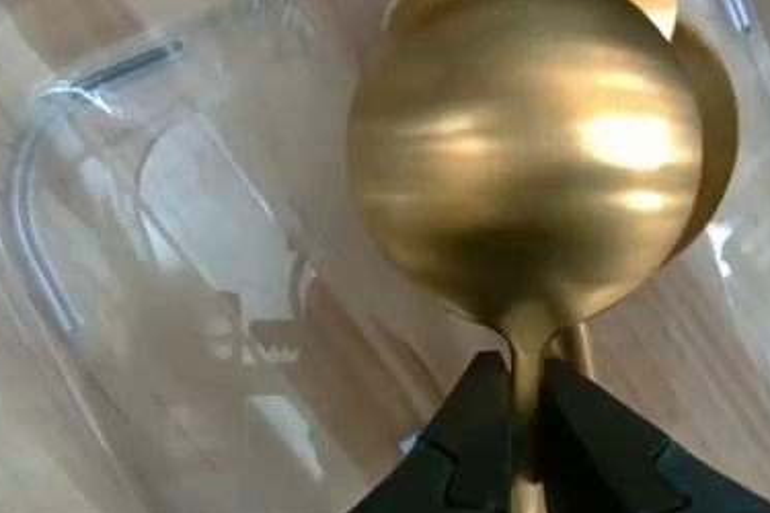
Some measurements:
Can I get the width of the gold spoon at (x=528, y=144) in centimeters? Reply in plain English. From the image, the width of the gold spoon at (x=528, y=144) is estimated at 5.1 cm.
